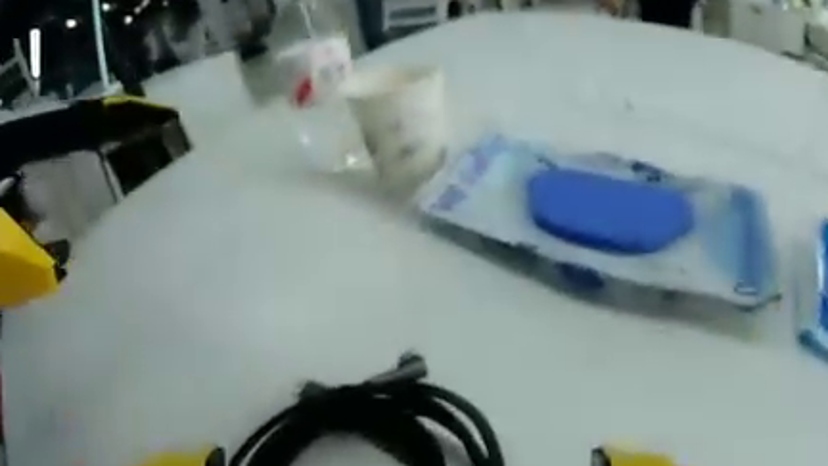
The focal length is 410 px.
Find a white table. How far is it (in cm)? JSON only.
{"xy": [167, 284], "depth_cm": 27.4}
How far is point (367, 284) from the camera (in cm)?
22.6
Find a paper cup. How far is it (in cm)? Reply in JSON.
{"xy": [401, 121], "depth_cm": 24.6}
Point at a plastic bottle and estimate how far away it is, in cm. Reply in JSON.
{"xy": [305, 69], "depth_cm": 27.6}
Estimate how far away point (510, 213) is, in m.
0.24
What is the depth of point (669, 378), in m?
0.14
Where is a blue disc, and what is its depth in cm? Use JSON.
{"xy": [618, 217], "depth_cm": 20.2}
